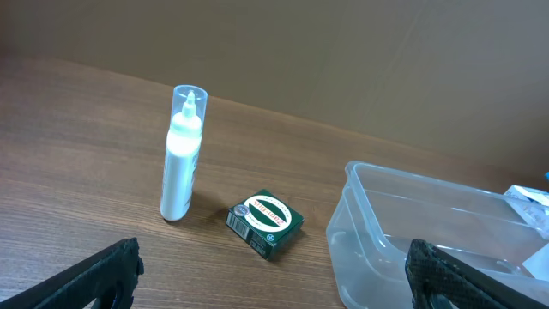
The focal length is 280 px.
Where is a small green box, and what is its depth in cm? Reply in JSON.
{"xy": [266, 222], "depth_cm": 29.8}
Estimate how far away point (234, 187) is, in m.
0.371
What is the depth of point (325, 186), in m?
0.431
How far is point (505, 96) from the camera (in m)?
0.614
